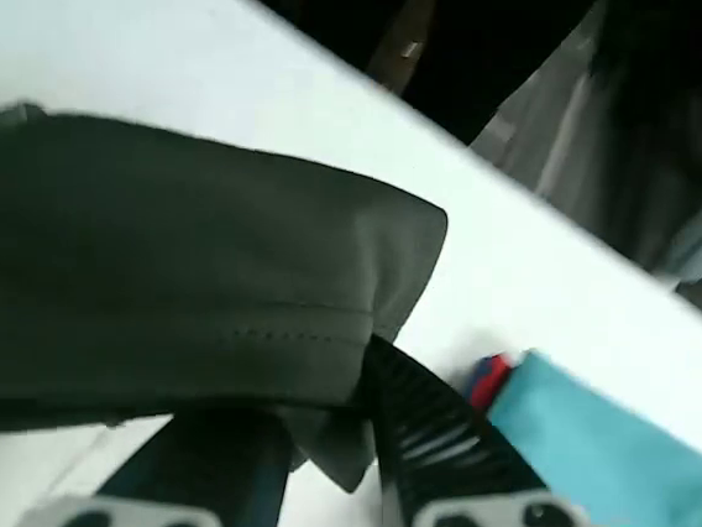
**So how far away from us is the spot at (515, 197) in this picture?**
44.1 cm.

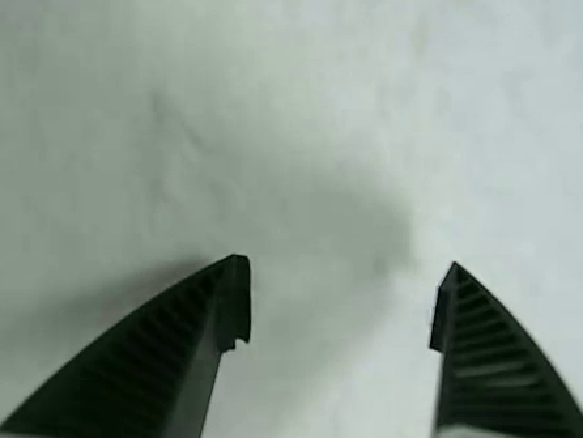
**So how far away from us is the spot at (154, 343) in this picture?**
10.1 cm.

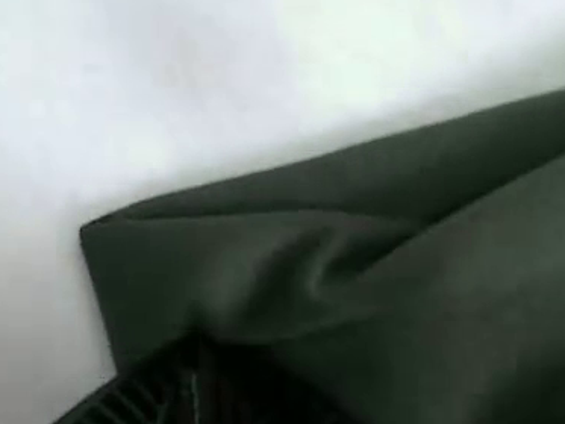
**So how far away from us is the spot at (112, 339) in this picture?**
13.4 cm.

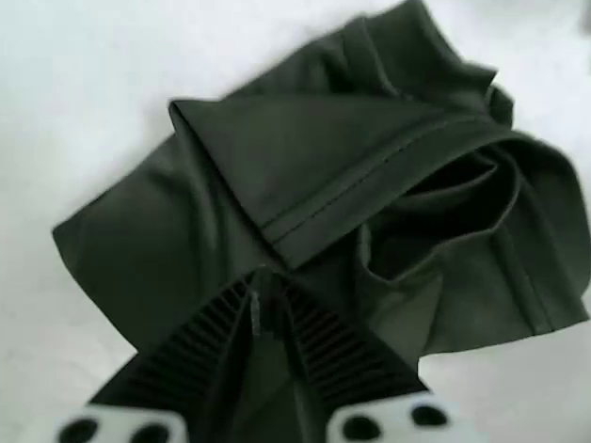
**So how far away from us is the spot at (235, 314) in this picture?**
10.6 cm.

